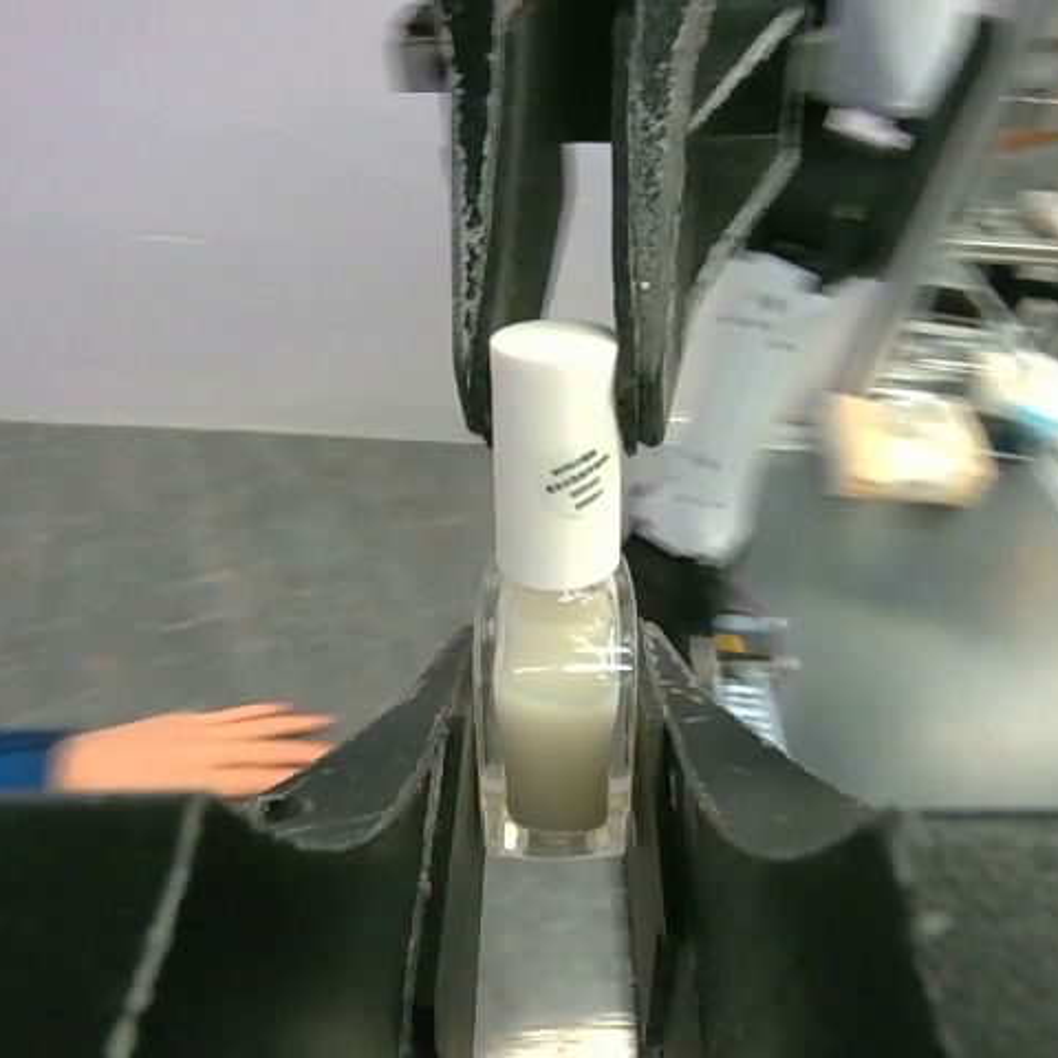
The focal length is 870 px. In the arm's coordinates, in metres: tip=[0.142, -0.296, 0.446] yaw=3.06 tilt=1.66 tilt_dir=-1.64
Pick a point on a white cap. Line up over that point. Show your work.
White cap: at (554, 452)
Going straight down, the gripper lands at: (560, 640)
Gap right in the picture: about -0.005 m
Gap up in the picture: about -0.014 m (measured parallel to the ground, though from here the point appears above the landing spot)
Picture right, in the arm's axes = (cos(yaw), sin(yaw)) = (cos(3.06), sin(3.06)) = (-0.997, 0.082)
Picture up, in the arm's axes = (-sin(yaw), cos(yaw)) = (-0.082, -0.997)
Move = gap right * picture right + gap up * picture up = -0.005 * (-0.997, 0.082) + (-0.014) * (-0.082, -0.997) = (0.006, 0.014) m
Goal = tip + move = (0.142, -0.296) + (0.006, 0.014) = (0.148, -0.282) m
Length of the move = sqrt(0.006^2 + 0.014^2) = 0.015 m
Lined up before moving (within 0.02 m)? 0.015 < 0.02, so yes
